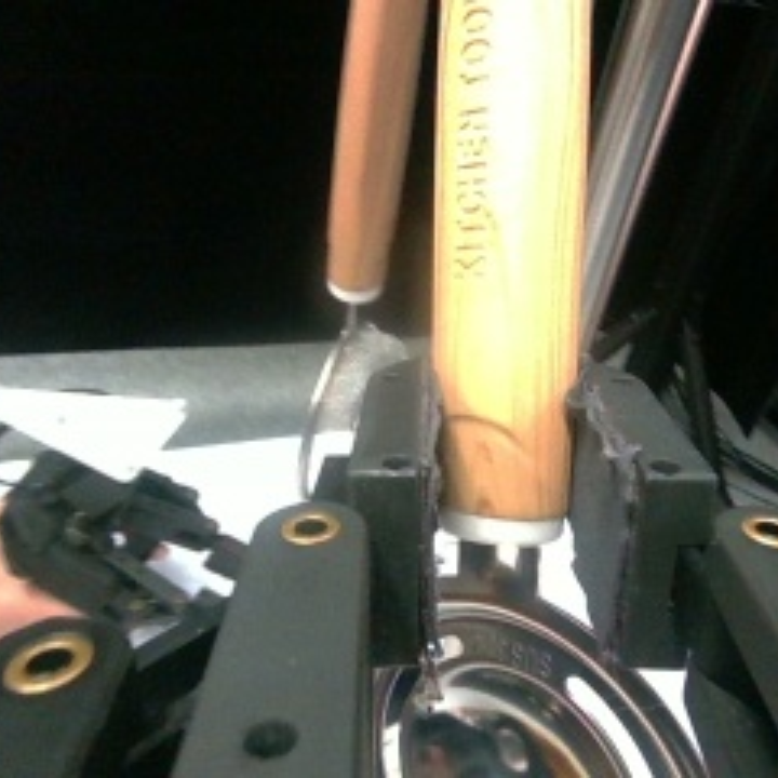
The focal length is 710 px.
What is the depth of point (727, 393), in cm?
156.9
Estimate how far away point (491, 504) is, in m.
0.10
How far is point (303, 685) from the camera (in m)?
0.05
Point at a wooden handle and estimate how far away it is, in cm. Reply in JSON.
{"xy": [513, 40], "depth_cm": 9.3}
